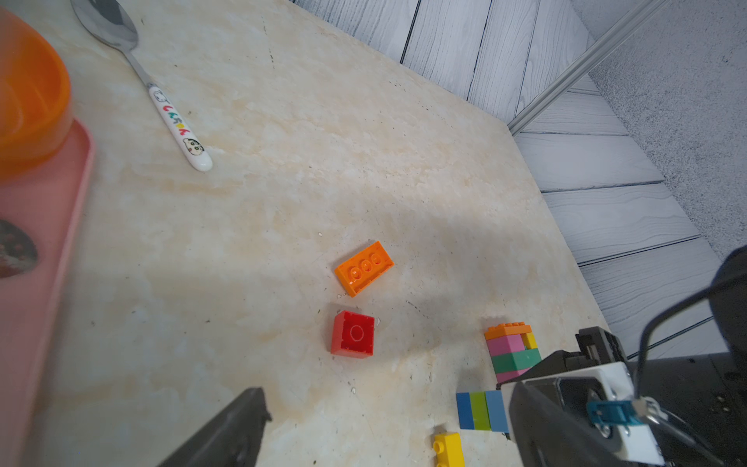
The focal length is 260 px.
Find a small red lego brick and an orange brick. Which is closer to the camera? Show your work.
Small red lego brick: pixel (354, 326), depth: about 22.6 cm
Orange brick: pixel (362, 269), depth: about 26.6 cm
Comparison: 22.6 < 26.6
Closer: small red lego brick
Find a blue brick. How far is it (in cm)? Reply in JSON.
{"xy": [463, 396], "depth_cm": 27.2}
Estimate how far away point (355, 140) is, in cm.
36.4
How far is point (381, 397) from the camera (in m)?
0.23
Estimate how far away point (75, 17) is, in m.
0.22
